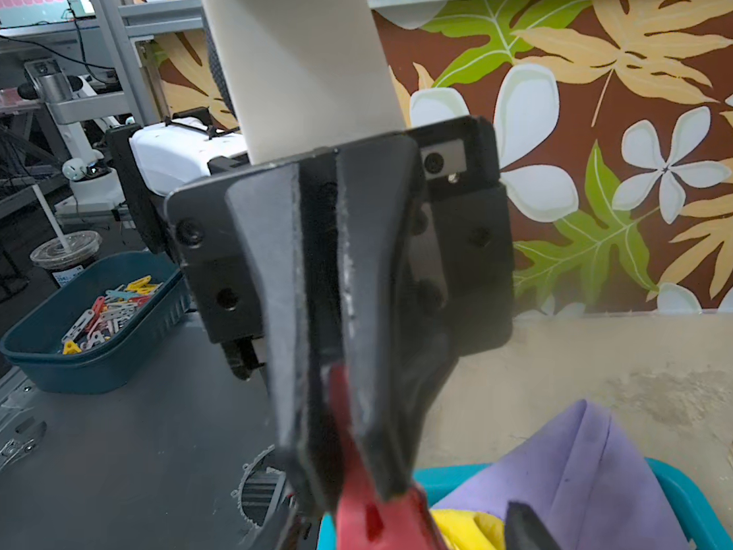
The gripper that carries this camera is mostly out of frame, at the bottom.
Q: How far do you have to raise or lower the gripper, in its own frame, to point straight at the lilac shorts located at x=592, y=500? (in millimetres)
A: down 157 millimetres
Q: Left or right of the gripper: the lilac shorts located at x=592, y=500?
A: right
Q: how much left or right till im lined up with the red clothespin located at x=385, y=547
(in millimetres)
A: left 3 millimetres
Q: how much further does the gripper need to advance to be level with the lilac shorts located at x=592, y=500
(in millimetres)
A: approx. 132 millimetres
